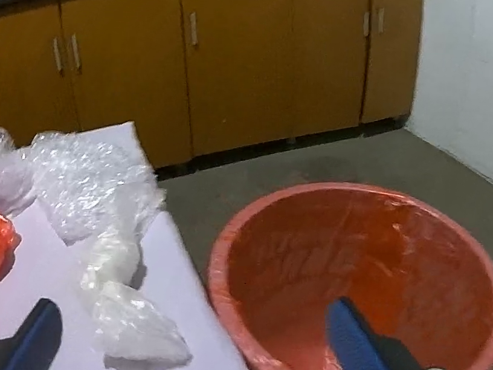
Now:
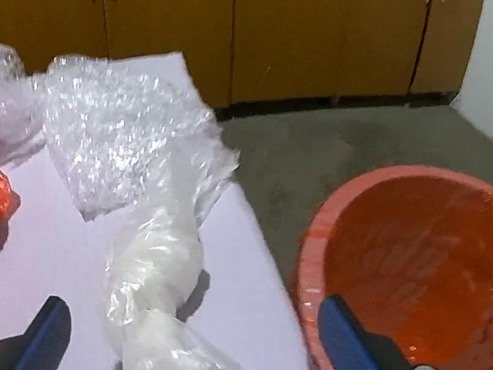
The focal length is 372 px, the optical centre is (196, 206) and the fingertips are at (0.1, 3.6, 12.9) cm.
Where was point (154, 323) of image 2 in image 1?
[108, 286]
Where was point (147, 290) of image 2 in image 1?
[104, 270]
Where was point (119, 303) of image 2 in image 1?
[87, 277]
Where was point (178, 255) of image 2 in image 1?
[122, 251]
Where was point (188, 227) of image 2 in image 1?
[129, 236]
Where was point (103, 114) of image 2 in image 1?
[73, 174]
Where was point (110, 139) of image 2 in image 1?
[80, 190]
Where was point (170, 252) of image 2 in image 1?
[117, 249]
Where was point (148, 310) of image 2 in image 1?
[105, 282]
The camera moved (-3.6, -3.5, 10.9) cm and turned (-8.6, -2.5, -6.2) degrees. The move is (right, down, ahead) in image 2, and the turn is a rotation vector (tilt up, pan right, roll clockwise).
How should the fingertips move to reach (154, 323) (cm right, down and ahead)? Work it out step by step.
In image 1: (108, 286)
Lens distortion: small
Corrected for the turn = (108, 286) rotated by (8.6, 2.5, 6.2) degrees = (122, 220)
Disparity in y = 220 - 323 = -103 px
Pixels from centre = 220 - 206 = 14 px
Depth = (focal length * move down - pixels from centre * move ahead) / disparity = (372 * (-3.5) - 14 * 10.9) / (-103) = (-1302 - 152.6) / (-103) = -1454.6 / (-103) = 14.1 cm
Right of the camera ~ -1.7 cm
Down from the camera ~ 4.6 cm
Offset = (right, down, depth) - fingertips = (-1.7, 4.6, 14.1) - (0.1, 3.6, 12.9) = (-1.8, 1.0, 1.2) cm
If I closed now, would that point be between the fingertips? maybe
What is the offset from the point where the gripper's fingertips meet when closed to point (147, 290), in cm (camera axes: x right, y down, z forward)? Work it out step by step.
In image 1: (104, 270)
Lens distortion: small
Corrected for the turn = (104, 270) rotated by (8.6, 2.5, 6.2) degrees = (119, 204)
Disparity in y = 204 - 290 = -86 px
Pixels from centre = 204 - 206 = -2 px
Depth = (focal length * move down - pixels from centre * move ahead) / disparity = (372 * (-3.5) - (-2) * 10.9) / (-86) = (-1302 - (-21.8)) / (-86) = -1280.2 / (-86) = 14.9 cm
Right of the camera = (x - centre x) * depth / focal length = (147 - 196) * 14.9 / 372 = -2.0 cm
Down from the camera = (y - centre y) * depth / focal length = (290 - 206) * 14.9 / 372 = 3.4 cm
Offset = (right, down, depth) - fingertips = (-2.0, 3.4, 14.9) - (0.1, 3.6, 12.9) = (-2.1, -0.2, 2.0) cm
If I closed now, would that point be between the fingertips? no
